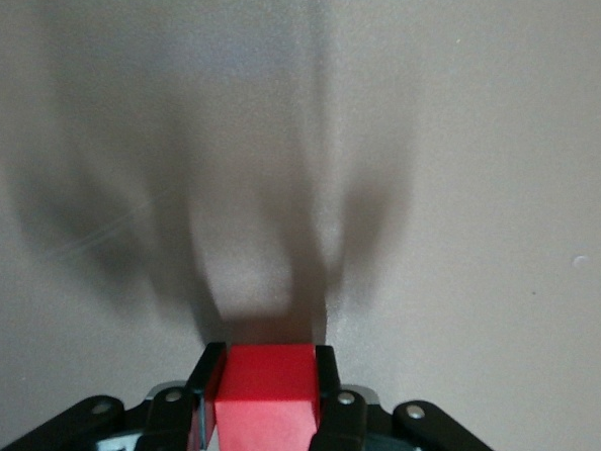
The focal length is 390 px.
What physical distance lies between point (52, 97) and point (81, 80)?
12 mm

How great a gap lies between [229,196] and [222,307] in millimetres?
48

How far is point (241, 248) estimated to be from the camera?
6.01 inches

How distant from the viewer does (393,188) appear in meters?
0.147

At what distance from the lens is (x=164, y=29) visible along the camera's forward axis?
0.125 metres

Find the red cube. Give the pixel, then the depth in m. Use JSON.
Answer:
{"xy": [266, 393], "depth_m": 0.126}

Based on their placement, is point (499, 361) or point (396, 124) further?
point (499, 361)

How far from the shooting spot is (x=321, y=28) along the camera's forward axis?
0.421ft

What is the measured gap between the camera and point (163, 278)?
0.508 feet

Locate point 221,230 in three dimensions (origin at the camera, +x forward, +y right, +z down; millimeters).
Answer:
(150, -30, 2)

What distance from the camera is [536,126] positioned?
0.142 m

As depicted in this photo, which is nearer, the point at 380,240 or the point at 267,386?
the point at 267,386

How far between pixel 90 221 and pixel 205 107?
0.061m

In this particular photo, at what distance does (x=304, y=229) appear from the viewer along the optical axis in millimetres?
151

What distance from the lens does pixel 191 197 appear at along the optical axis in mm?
145

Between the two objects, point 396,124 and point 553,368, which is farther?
point 553,368

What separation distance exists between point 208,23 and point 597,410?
240 millimetres

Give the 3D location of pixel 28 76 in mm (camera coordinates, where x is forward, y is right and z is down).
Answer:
(128, -90, -49)
